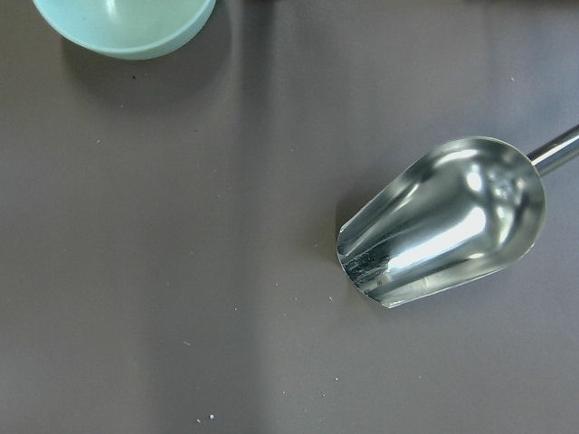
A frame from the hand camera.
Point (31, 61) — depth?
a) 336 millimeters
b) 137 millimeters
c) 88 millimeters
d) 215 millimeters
a)
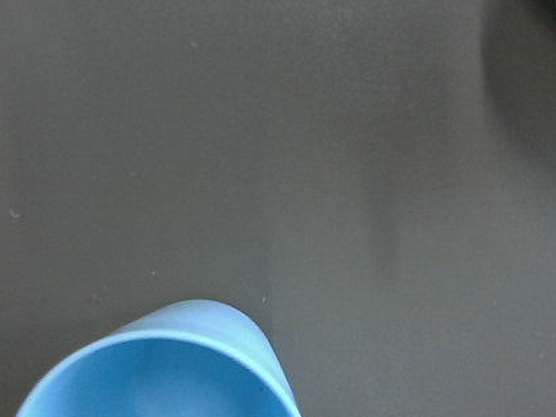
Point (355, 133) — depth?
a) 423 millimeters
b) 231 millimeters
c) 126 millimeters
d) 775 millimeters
b)
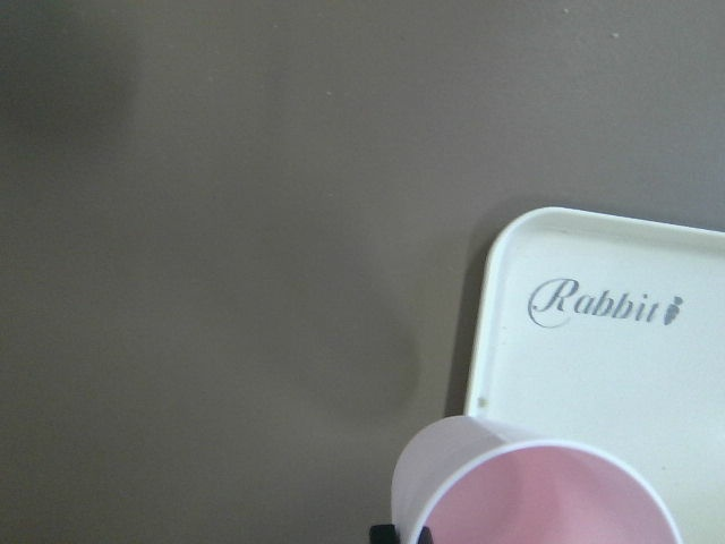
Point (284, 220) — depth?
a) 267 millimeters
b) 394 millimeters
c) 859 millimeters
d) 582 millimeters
a)
